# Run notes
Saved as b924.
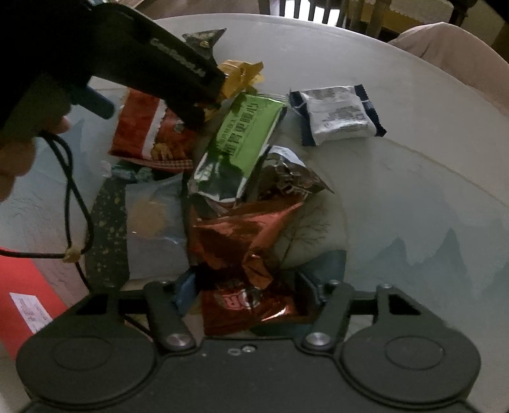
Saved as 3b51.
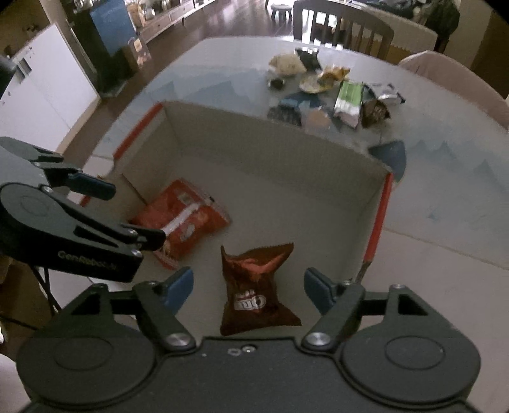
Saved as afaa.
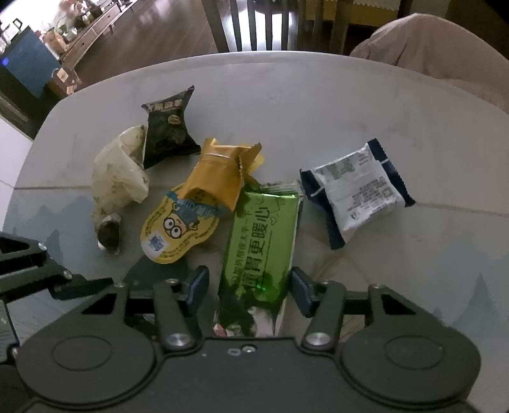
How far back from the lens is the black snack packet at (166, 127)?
around 18.9 cm
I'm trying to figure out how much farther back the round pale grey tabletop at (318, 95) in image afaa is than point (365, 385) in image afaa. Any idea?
around 17.3 cm
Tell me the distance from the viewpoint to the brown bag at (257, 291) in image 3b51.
around 21.3 cm
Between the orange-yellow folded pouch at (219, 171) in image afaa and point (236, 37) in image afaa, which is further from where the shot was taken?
point (236, 37) in image afaa
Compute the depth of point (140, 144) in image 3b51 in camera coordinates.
around 25.7 cm
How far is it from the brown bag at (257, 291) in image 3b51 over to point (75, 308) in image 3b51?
around 17.0 cm
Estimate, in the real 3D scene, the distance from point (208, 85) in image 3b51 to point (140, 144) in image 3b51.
around 25.8 cm
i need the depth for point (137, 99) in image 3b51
around 44.4 cm
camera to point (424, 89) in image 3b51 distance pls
around 39.8 cm
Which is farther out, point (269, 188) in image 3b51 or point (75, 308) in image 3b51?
point (269, 188) in image 3b51
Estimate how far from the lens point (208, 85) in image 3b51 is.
around 43.2 cm
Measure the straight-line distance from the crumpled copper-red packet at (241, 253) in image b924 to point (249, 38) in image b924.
around 28.3 cm
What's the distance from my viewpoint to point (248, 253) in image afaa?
around 15.9 cm
